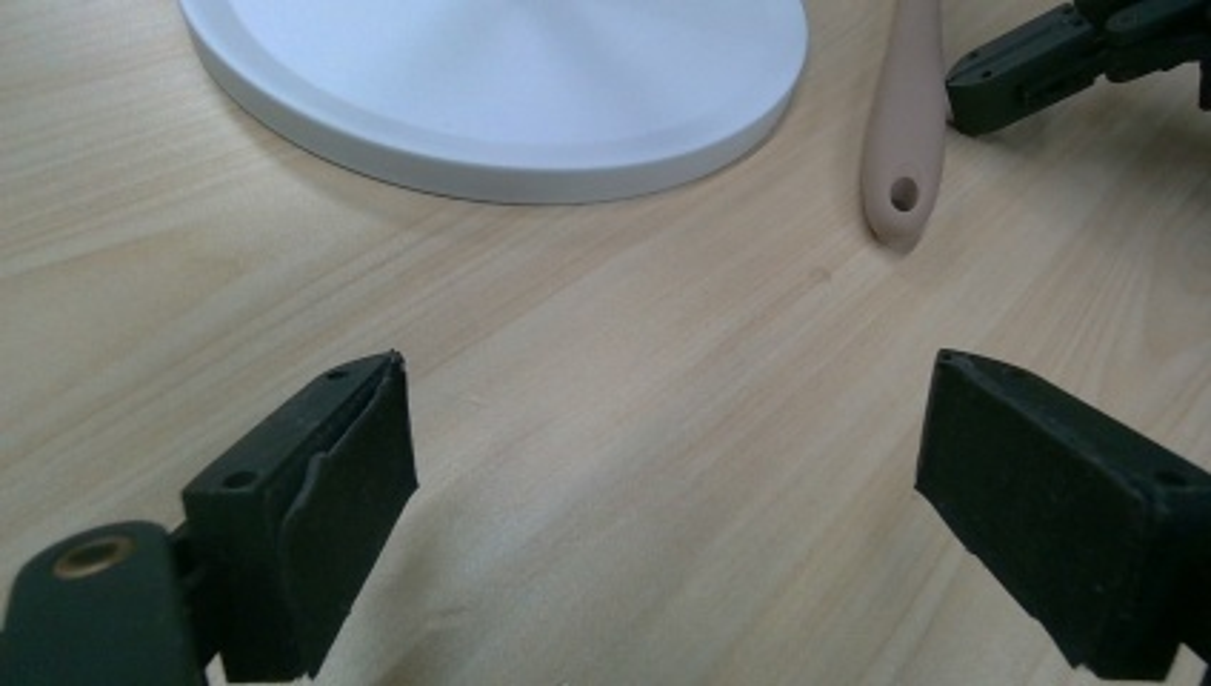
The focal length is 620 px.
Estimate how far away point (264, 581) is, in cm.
6.2
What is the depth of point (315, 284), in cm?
14.8
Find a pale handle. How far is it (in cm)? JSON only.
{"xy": [901, 158], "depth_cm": 18.7}
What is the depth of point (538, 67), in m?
0.188
